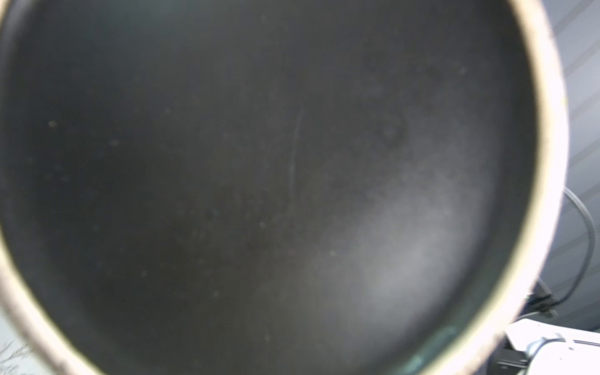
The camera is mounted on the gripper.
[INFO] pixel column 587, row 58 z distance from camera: 50.7 centimeters
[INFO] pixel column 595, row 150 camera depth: 57.0 centimeters
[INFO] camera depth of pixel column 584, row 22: 48.8 centimeters
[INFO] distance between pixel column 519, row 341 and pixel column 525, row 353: 1.2 centimeters
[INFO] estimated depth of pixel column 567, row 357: 31.9 centimeters
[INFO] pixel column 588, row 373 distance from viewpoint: 31.9 centimeters
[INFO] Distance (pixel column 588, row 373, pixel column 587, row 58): 44.5 centimeters
